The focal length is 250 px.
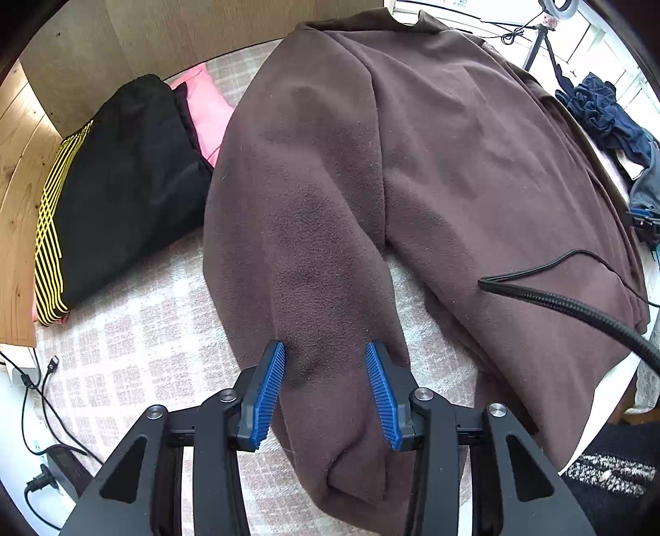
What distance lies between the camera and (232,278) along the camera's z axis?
14.8 centimetres

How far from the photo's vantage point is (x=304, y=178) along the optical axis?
13.4 centimetres

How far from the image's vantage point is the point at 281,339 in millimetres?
127

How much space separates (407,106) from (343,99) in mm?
66

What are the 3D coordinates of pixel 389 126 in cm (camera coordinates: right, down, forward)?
(4.8, -11.4, 16.3)

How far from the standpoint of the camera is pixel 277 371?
10.4 cm

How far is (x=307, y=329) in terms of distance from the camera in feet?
0.416

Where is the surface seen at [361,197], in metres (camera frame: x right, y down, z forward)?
(0.022, -0.049, 0.149)

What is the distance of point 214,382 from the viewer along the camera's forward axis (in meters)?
0.154

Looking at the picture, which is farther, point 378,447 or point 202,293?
point 202,293

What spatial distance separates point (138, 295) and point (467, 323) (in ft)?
0.826

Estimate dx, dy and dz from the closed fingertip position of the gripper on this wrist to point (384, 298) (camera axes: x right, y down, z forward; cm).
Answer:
(3.1, -2.4, 0.0)

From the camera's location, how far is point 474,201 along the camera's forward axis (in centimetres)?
16.8

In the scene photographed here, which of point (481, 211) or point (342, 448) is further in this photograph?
point (481, 211)

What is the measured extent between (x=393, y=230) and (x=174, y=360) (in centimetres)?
18.3

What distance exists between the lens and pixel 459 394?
0.509 ft

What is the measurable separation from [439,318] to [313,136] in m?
0.151

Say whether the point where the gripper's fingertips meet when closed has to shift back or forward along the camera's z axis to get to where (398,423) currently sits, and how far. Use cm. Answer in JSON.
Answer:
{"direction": "back", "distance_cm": 6.3}

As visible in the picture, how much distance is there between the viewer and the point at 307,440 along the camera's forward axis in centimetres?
12.1

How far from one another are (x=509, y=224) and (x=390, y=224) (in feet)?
0.360

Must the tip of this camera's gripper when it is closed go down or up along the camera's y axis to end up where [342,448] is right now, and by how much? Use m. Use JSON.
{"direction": "down", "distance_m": 0.062}

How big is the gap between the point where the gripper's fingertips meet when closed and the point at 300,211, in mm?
72

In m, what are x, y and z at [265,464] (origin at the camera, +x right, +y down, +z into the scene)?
(-0.042, 0.130, 0.138)

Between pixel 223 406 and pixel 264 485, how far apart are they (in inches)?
4.87
